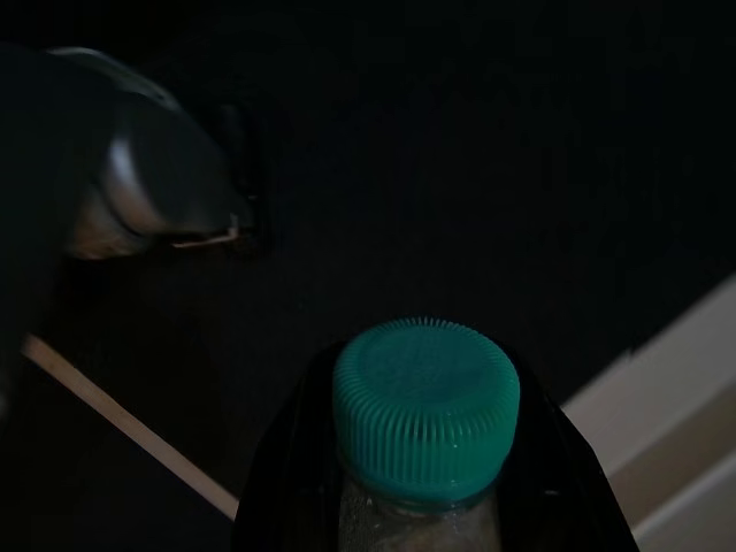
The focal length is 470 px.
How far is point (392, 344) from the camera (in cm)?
7.7
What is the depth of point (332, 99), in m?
0.56
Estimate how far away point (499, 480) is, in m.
0.07
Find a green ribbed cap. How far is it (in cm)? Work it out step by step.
Position in the image: (428, 390)
Endpoints: (334, 410), (518, 410)
Size in pixels = 518 − 334 = 184 px
Actual size ≈ 2.8 cm
Depth = focal length × actual size / size in pixels = 470 × 2.8 / 184 = 7.2 cm
